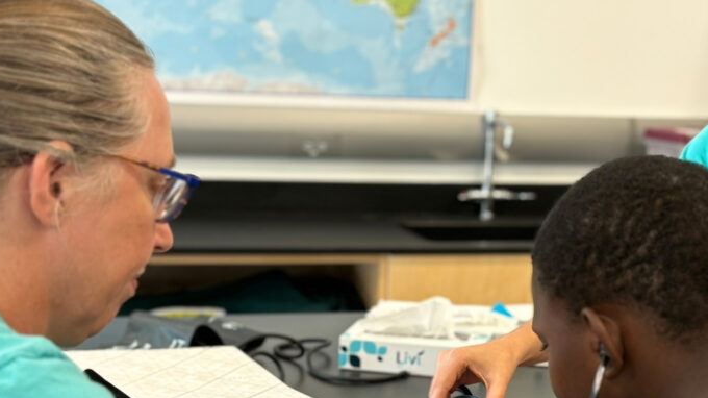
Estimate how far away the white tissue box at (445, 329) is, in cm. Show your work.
Edge pixels: (338, 365), (531, 306)
Physical size ≈ 33.9 cm
Apparent size = √((531 − 338)² + (365 − 306)²) = 202 px
Focal length ≈ 1090 px
Distance from the camera = focal length × physical size ÷ apparent size = 1090 × 33.9 ÷ 202 = 182.9 cm
